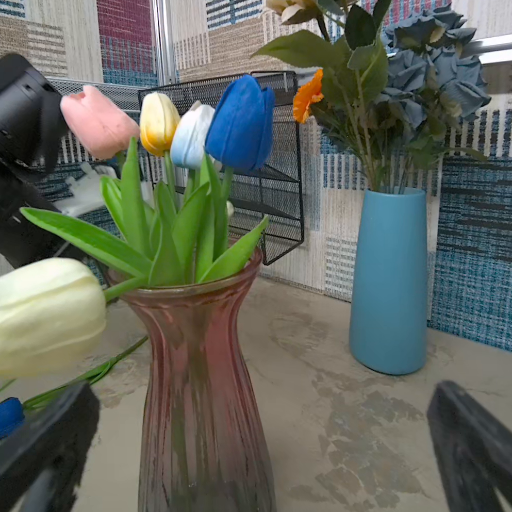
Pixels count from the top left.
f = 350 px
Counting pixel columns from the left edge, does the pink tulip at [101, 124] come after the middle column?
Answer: no
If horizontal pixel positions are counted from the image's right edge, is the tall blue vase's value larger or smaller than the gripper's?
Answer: smaller
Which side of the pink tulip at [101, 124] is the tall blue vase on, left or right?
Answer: right
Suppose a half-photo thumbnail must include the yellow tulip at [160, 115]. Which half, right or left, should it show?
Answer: left
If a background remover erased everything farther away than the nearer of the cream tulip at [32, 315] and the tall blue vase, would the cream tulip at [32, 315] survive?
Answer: yes
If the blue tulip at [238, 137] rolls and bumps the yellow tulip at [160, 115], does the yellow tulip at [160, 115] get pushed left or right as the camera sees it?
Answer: left
